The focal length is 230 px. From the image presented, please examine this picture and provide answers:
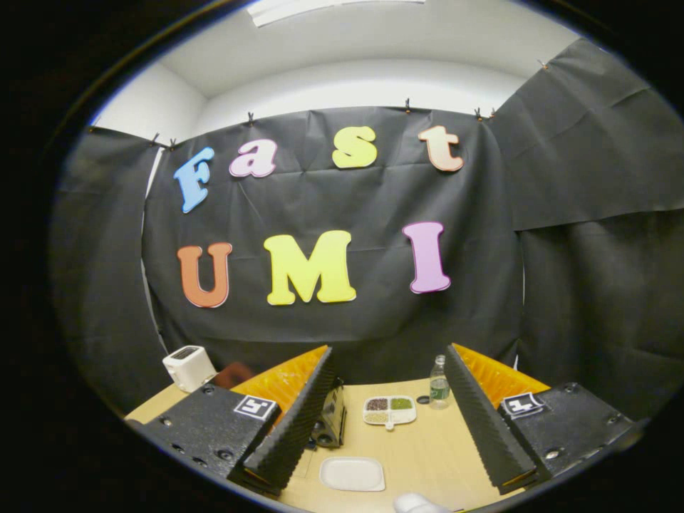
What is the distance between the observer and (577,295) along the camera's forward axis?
0.446 metres

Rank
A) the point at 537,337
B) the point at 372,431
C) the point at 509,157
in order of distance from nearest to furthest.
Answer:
the point at 372,431, the point at 537,337, the point at 509,157

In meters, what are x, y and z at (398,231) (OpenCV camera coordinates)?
(0.224, -0.116, 0.892)

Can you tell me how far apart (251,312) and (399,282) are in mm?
623

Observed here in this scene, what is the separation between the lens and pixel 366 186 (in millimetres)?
924

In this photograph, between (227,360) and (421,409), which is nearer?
(421,409)

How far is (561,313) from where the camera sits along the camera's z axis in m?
0.517

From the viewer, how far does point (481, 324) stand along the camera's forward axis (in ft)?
2.627

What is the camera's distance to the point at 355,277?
88.7cm

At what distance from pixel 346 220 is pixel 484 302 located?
0.700 meters

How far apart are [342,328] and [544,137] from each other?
1.207m

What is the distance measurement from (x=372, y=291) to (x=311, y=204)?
0.474m

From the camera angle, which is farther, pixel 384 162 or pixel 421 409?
pixel 384 162

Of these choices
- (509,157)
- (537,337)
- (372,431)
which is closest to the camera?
(372,431)

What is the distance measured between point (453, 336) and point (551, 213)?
0.697 metres

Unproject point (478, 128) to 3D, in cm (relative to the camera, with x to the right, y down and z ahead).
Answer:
(68.4, -80.1, 88.7)

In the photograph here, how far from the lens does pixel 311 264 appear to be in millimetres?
898

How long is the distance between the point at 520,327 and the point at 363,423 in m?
0.832

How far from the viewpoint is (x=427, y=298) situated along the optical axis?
2.757 feet

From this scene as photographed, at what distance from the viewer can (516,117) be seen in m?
0.639

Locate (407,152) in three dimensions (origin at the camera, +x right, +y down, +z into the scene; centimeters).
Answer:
(28.0, -54.8, 92.3)

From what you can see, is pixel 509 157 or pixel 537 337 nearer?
pixel 537 337
